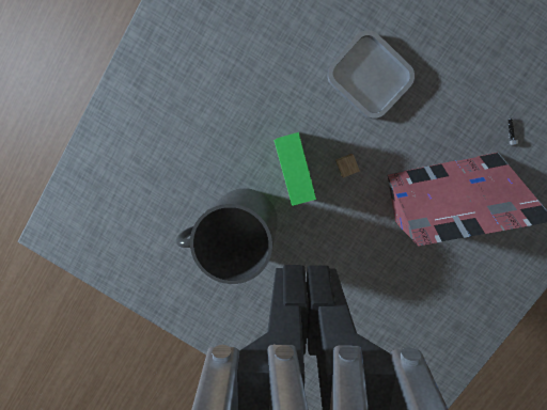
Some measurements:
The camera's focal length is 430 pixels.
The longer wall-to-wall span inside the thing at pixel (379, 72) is 7.5 cm.
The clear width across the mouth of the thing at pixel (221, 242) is 7.9 cm.
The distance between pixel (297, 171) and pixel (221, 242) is 14.8 cm.
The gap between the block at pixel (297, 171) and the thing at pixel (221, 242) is 2.8 cm.
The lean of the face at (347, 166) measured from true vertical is 90°.
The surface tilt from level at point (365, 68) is 0°.
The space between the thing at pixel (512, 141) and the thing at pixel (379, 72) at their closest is 12.2 cm.
